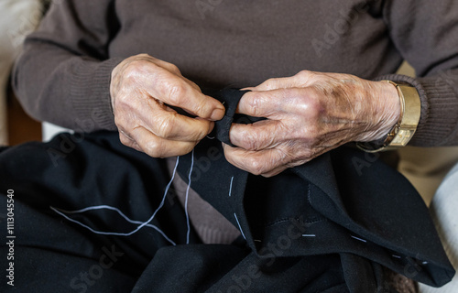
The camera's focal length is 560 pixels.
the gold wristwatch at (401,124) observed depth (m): 0.485
